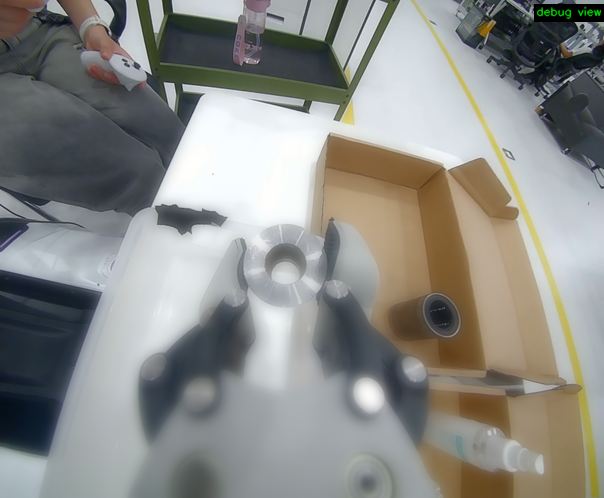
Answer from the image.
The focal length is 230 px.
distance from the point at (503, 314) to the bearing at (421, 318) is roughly 20.6 cm
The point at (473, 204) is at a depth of 40.6 cm.
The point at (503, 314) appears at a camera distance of 33.4 cm.
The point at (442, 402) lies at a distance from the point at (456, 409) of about 2.3 cm.
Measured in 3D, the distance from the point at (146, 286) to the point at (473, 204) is 55.0 cm.
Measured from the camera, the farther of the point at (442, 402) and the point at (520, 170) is the point at (520, 170).
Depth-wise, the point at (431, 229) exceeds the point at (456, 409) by 9.6 cm.
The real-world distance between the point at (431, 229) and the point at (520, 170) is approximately 222.9 cm.
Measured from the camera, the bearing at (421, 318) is 25.3 cm away.
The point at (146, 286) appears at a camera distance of 27.4 cm.
